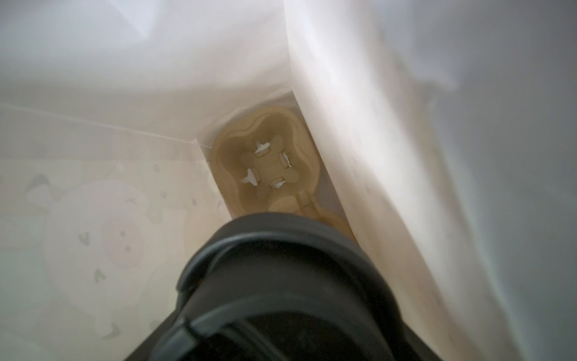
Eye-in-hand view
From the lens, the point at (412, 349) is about 63 millimeters away.
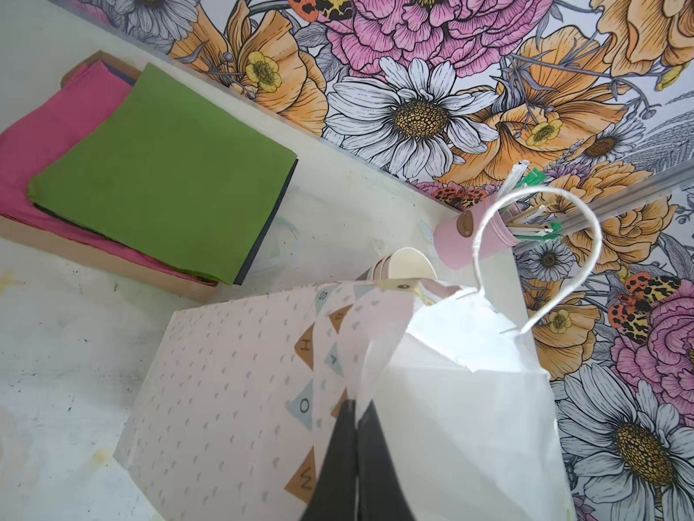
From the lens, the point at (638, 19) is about 391 millimeters away.
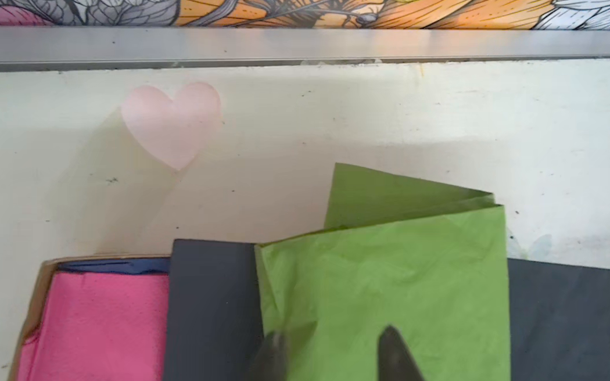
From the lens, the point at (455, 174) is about 250 millimeters away.
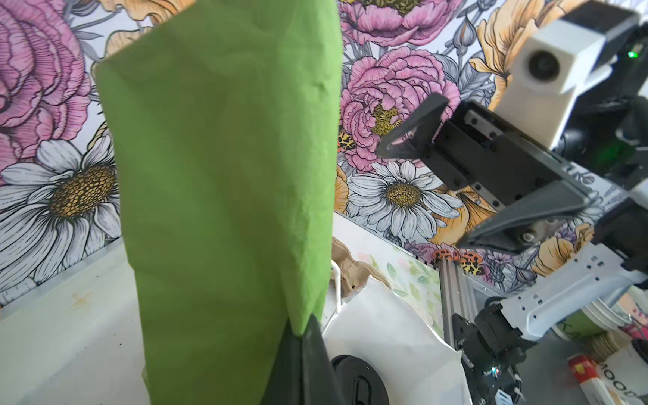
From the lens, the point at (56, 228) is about 382 millimeters away.
